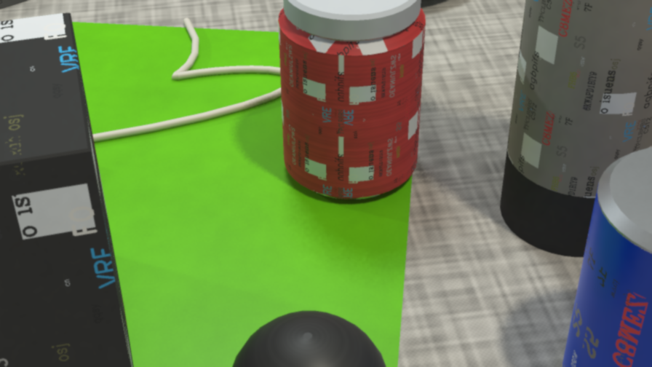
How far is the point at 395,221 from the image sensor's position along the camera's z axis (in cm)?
54.9

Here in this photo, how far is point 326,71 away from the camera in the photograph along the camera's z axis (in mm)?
509

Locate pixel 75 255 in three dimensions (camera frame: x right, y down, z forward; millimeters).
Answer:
(-87, 25, 347)

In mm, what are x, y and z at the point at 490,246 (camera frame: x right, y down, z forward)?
(87, 33, 532)

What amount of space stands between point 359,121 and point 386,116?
1.5cm

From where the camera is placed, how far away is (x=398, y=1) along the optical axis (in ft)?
1.650

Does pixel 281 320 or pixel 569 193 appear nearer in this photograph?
pixel 281 320

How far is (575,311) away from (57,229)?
22.3cm

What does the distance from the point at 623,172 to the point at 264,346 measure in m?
0.158

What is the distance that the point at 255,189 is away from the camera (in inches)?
22.52

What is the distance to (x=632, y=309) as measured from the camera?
0.389m

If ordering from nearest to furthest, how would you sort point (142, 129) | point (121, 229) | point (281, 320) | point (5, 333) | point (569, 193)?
point (5, 333), point (281, 320), point (569, 193), point (121, 229), point (142, 129)

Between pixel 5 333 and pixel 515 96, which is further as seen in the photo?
pixel 515 96

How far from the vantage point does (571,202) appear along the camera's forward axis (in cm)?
50.4

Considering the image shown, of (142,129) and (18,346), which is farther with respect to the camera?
(142,129)

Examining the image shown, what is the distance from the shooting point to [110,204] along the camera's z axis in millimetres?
562

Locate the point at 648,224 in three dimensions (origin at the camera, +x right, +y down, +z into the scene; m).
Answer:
(0.121, 0.015, 0.375)

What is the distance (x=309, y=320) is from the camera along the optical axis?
399 millimetres

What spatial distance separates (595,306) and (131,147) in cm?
30.9

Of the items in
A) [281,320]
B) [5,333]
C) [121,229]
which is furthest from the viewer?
[121,229]

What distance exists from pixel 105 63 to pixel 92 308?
34.9 cm

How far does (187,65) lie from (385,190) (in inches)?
7.39

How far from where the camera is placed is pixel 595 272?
403 millimetres
